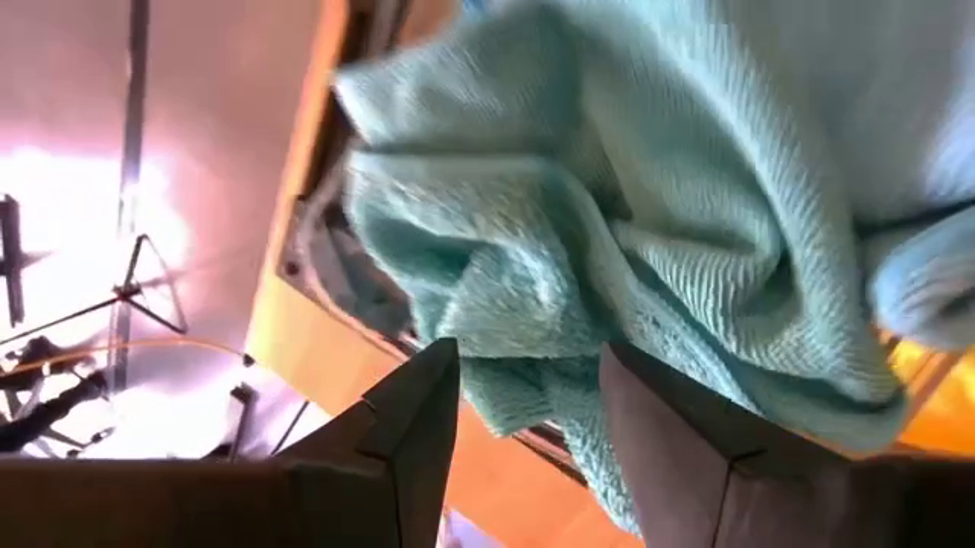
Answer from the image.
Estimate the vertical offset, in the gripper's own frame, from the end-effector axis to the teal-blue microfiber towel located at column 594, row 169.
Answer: 3.1 centimeters up
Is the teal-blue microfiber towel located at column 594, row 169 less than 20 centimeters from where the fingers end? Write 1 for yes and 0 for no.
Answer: 1
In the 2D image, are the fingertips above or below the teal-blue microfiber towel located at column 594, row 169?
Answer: below
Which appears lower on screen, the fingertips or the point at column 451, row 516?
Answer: the point at column 451, row 516
